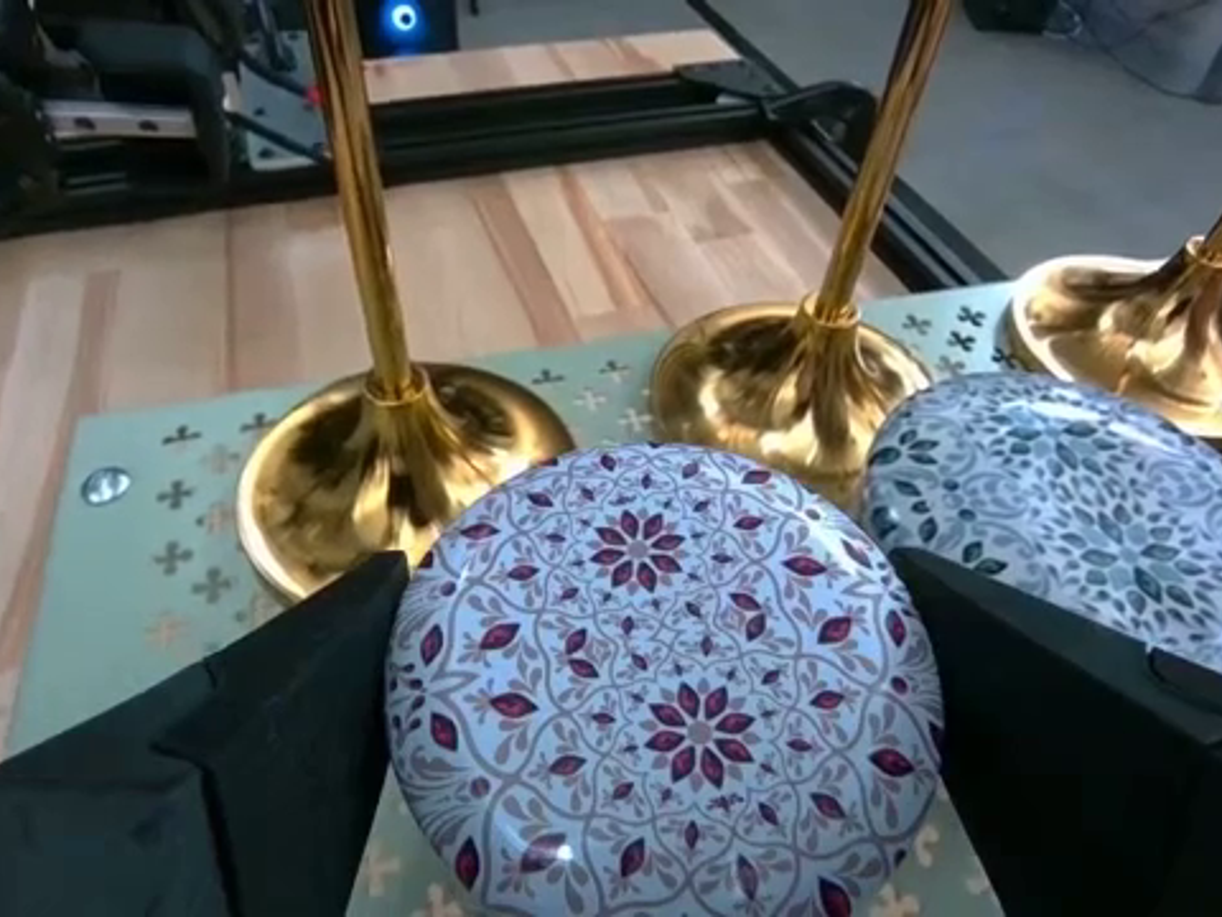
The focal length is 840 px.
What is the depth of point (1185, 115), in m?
2.558
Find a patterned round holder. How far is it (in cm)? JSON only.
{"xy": [1042, 482], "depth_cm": 12.3}
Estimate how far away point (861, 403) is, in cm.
17.2
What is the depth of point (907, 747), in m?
0.083
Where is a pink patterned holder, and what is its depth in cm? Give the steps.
Position in the image: (670, 709)
Edge pixels: (390, 680), (935, 680)
Apparent size = 935 - 390 = 545 px
Real size ~ 5.7 cm
Distance = focal length * real size / apparent size = 840 * 5.7 / 545 = 8.8 cm
